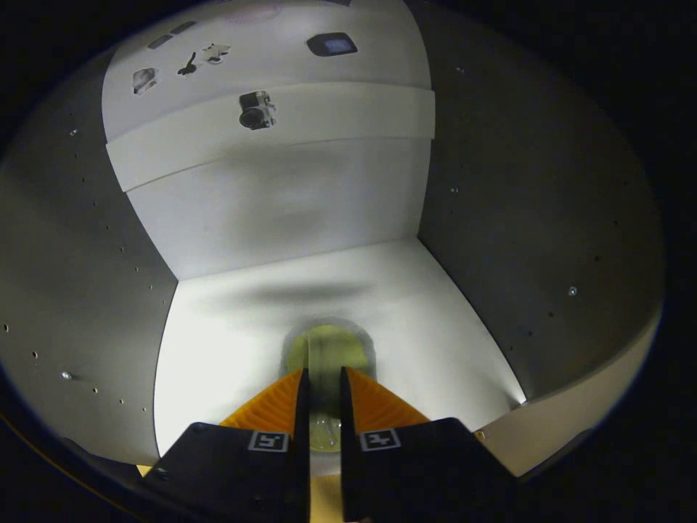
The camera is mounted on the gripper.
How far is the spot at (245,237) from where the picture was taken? 24.5 centimetres
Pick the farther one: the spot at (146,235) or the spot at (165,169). the spot at (146,235)
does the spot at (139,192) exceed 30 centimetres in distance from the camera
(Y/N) N
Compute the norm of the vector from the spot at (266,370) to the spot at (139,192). 23.6 centimetres
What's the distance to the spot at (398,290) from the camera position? 24.8 centimetres
